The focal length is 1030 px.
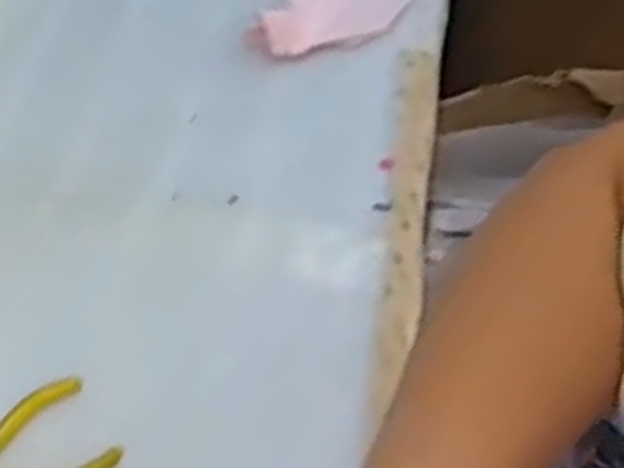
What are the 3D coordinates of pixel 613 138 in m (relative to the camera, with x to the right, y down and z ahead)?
(0.115, -0.038, 0.429)

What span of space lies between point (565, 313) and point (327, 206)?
22.6cm

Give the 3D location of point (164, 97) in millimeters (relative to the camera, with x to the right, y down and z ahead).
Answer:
(-93, -86, 640)

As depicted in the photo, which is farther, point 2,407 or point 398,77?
point 398,77

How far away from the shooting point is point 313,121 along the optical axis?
0.629 m

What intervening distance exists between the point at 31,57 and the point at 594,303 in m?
0.414

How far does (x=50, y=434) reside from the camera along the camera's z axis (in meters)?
0.586

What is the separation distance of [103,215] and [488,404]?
282 millimetres

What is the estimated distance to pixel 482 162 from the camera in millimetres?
1120

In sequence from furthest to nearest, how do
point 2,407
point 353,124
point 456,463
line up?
1. point 353,124
2. point 2,407
3. point 456,463

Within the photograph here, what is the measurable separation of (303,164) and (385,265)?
0.278ft

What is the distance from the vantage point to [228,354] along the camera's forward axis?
0.591m

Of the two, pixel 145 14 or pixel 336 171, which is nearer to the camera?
pixel 336 171

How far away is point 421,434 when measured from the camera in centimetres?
36.8

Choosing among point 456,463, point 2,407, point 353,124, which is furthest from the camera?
point 353,124

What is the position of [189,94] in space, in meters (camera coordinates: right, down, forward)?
(-0.077, -0.087, 0.641)

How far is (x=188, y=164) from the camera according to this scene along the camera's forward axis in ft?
1.967

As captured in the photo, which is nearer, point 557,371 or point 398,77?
point 557,371

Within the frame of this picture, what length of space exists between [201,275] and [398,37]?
0.708 ft

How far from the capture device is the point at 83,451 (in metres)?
0.591

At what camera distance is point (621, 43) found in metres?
1.497

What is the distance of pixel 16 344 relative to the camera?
0.574 m

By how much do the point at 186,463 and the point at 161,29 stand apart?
0.912 ft
